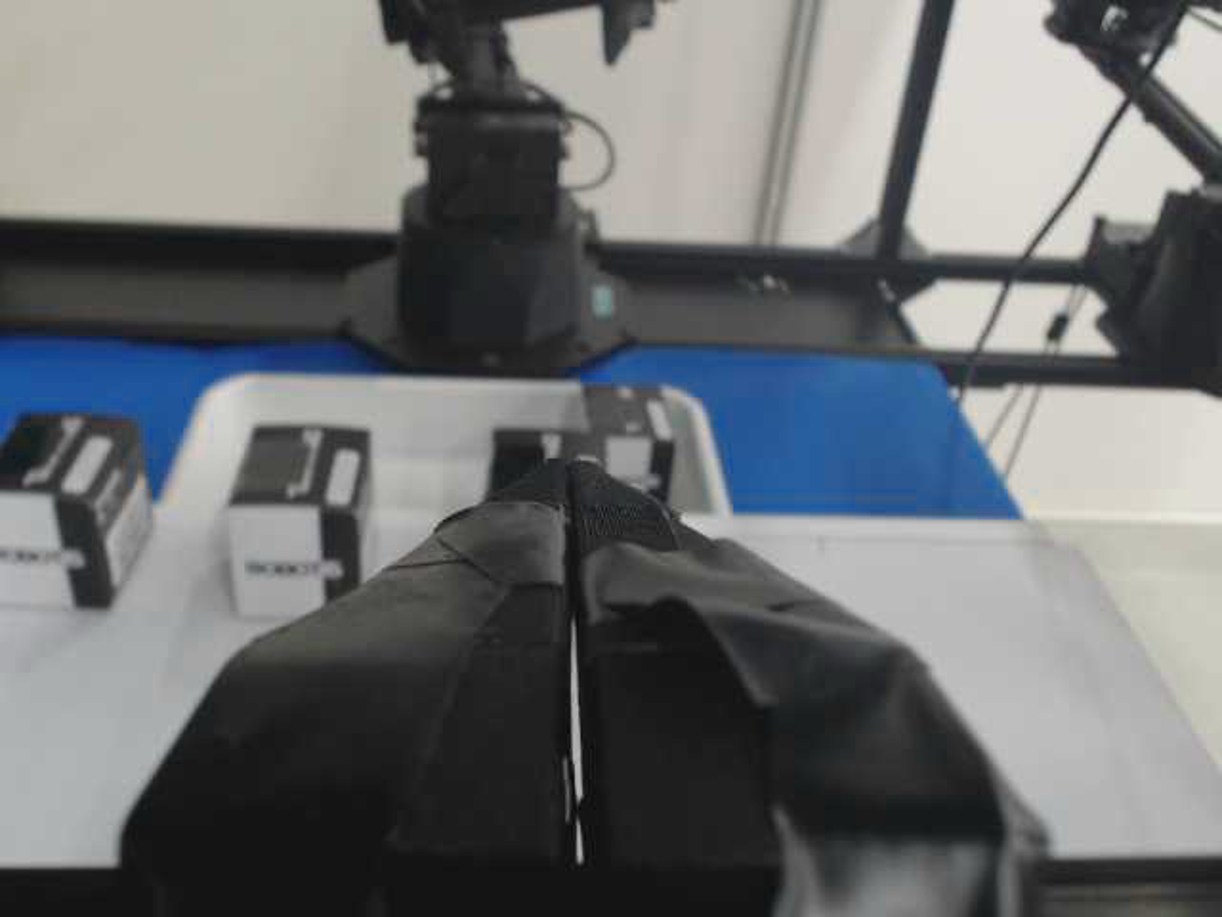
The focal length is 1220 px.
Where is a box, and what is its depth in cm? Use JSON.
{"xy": [73, 482], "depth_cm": 43.5}
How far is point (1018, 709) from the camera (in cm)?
44.4
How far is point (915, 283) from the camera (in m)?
0.94
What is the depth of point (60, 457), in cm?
44.7
